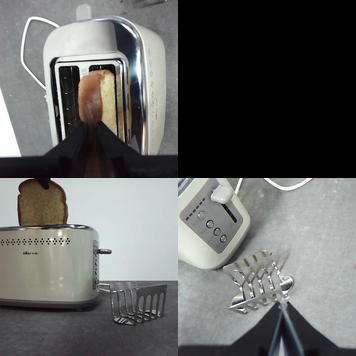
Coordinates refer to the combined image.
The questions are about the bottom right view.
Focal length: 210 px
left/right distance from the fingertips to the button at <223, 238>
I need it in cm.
11 cm to the left, roughly.
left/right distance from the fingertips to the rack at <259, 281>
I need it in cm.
5 cm to the left, roughly.
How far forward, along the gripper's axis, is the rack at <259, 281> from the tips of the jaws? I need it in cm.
24 cm ahead.
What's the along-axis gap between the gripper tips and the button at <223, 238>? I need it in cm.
25 cm more.
